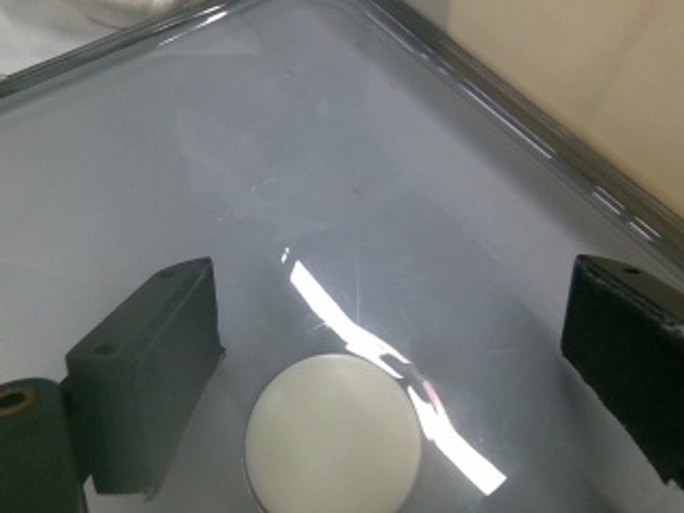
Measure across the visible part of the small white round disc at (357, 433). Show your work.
Physical size ≈ 3.4 cm
Edge pixels: (249, 433), (417, 433)
Size in the image = 417 - 249 = 168 px
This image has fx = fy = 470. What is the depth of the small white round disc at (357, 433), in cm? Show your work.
Depth = focal length × physical size / size in the image = 470 × 3.4 / 168 = 9.5 cm
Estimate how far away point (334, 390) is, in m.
0.099
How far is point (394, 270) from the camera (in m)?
0.118
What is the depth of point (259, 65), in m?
0.156
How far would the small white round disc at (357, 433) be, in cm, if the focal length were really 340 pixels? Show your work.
Depth = focal length × physical size / size in the image = 340 × 3.4 / 168 = 6.9 cm
